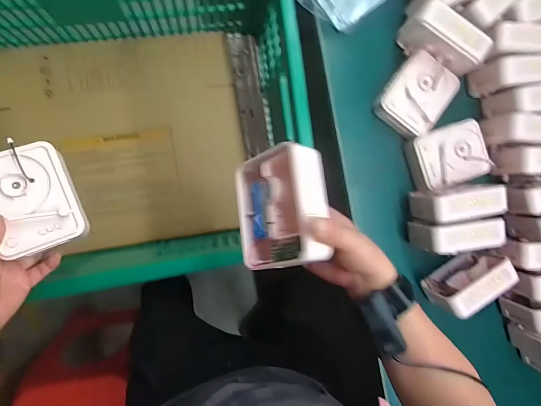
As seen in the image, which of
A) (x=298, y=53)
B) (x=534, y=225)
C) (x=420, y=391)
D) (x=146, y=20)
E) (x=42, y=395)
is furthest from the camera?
(x=42, y=395)

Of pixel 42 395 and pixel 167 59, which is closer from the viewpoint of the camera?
pixel 167 59

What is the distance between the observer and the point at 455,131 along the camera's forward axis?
2.030 ft

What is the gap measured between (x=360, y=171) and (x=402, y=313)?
393 mm

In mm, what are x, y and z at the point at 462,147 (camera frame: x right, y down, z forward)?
(334, -98, 615)

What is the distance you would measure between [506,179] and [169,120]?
677 millimetres

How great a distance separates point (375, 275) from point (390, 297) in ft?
0.090

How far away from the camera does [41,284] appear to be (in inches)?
21.08

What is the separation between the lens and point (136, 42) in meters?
0.722

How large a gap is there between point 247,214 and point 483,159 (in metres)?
0.454

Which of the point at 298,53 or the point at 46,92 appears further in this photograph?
the point at 46,92

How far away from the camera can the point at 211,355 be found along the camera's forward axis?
61.2 cm

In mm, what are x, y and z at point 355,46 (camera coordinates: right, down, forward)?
(165, -305, 685)

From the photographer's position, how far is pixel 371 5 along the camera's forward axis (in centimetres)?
63.4

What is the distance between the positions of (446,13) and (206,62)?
1.490 feet

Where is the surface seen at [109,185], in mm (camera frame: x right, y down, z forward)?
(-311, -35, 680)

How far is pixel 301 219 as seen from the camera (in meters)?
0.348

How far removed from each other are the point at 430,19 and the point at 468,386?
0.522 metres

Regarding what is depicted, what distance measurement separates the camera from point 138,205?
70.1 cm

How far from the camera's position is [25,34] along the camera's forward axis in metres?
0.647

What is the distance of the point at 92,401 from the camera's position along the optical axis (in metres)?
0.876

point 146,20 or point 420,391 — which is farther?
point 146,20

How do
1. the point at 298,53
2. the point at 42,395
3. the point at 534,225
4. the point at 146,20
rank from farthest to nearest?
1. the point at 42,395
2. the point at 146,20
3. the point at 534,225
4. the point at 298,53
